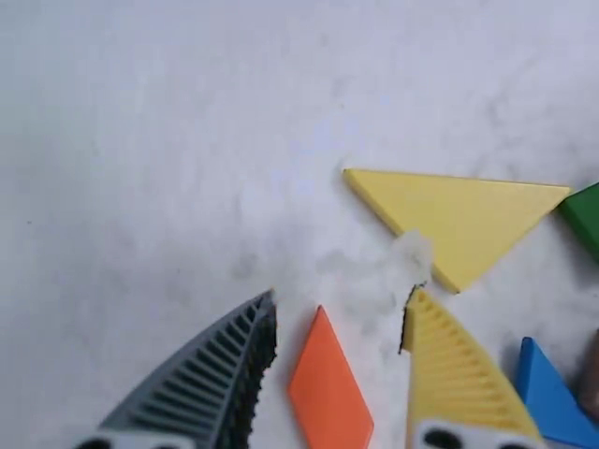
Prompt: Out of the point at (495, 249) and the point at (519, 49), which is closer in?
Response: the point at (495, 249)

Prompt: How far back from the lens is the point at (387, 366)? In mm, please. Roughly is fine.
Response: around 157 mm

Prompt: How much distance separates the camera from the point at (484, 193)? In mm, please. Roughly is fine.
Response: around 159 mm

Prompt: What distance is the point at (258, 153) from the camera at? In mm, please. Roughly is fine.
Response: around 170 mm

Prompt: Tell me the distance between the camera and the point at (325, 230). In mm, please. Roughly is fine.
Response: around 165 mm

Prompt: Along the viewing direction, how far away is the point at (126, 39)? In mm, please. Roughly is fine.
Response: around 178 mm

